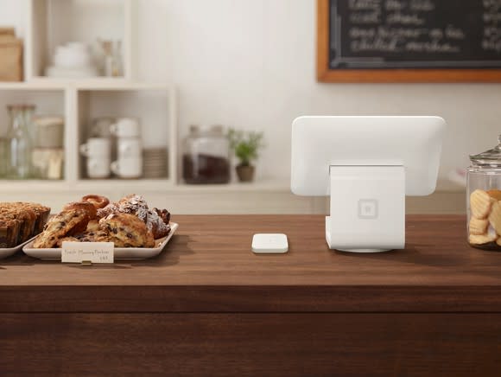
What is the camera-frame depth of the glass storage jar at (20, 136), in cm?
328.7
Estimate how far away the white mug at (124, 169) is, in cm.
323.2
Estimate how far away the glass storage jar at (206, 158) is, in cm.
321.5
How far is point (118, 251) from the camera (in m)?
1.473
